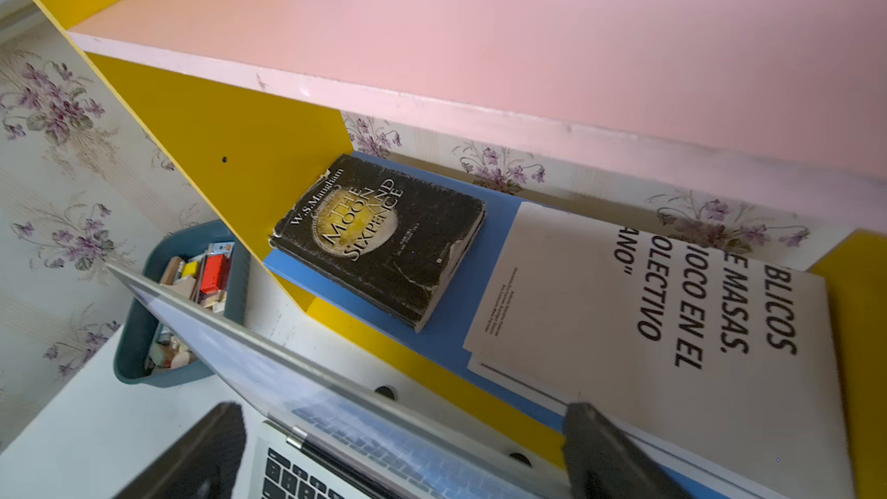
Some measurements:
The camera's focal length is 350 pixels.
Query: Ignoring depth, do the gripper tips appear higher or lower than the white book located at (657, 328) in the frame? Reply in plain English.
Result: The gripper tips are lower in the frame.
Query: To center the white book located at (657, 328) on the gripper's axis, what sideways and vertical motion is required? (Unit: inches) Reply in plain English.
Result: Move 7.5 in to the right and 3.7 in down.
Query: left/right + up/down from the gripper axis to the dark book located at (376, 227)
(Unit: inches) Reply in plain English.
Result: The sideways and vertical offset from the gripper's axis to the dark book located at (376, 227) is 1.0 in to the left and 3.9 in down.
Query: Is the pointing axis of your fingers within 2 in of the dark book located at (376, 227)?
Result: No.
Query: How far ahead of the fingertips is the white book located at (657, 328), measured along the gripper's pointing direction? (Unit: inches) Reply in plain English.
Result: About 5.5 in along the axis.
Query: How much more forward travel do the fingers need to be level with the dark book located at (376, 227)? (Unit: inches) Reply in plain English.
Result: Roughly 11.6 in ahead of the tips.
